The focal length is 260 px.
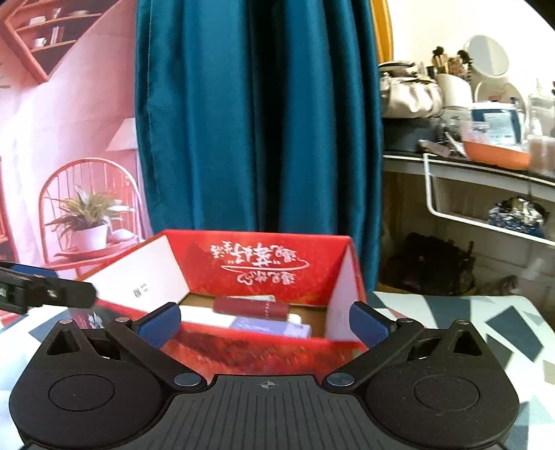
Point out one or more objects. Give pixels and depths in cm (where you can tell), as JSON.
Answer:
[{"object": "lipstick tube", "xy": [251, 309], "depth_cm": 31.8}, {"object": "USB stick", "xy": [270, 328]}]

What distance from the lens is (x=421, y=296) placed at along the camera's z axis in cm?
42.6

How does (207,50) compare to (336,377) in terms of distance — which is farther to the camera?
(207,50)

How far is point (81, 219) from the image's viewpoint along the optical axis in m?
0.76

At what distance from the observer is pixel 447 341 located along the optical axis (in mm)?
66

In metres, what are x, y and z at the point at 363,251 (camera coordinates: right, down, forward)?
(0.183, 0.054, 0.531)

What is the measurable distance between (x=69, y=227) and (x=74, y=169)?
21.4 centimetres

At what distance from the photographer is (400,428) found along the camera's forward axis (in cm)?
3.6

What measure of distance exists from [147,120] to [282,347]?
0.48 meters

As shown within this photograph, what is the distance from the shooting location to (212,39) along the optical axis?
1.163 ft

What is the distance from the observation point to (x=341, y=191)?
48.9 cm

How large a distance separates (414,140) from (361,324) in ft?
1.90

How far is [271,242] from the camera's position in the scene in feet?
1.24

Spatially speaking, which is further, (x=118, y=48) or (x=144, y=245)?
(x=118, y=48)

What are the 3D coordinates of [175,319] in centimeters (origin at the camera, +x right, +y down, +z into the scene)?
(-4.8, 4.4, 11.0)

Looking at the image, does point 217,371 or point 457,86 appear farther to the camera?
point 457,86

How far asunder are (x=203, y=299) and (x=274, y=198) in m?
0.23

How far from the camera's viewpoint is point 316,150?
429mm
